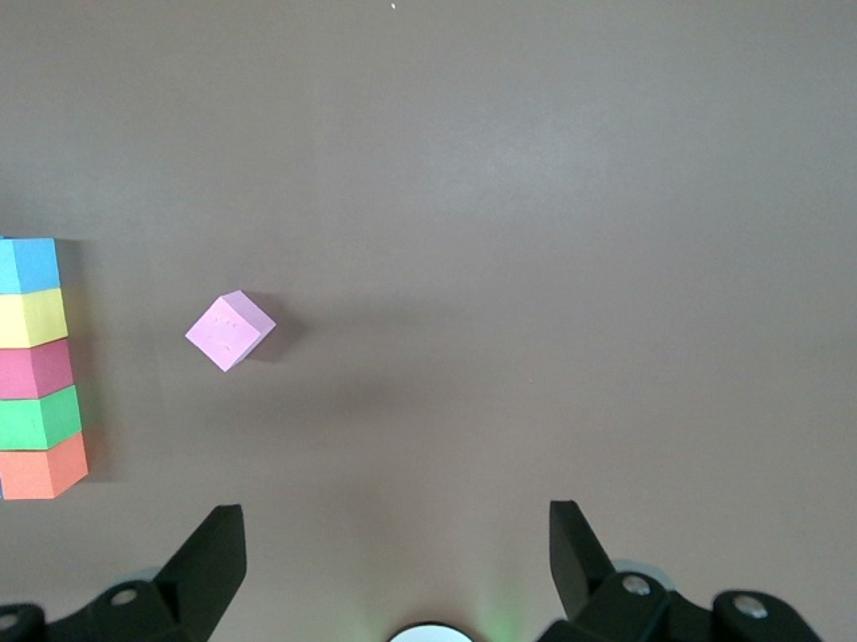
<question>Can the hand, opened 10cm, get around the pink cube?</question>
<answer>yes</answer>
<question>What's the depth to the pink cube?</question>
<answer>approximately 56.8cm</answer>
